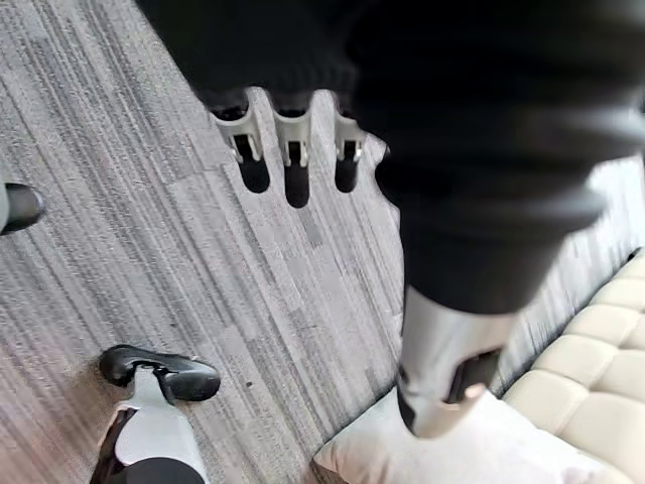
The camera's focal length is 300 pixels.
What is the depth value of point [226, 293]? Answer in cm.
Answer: 59.1 cm
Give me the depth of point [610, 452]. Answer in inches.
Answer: 24.6 in
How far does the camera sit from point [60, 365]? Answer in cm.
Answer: 47.2 cm
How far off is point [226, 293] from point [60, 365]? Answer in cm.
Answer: 26.4 cm
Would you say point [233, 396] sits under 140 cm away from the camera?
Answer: yes
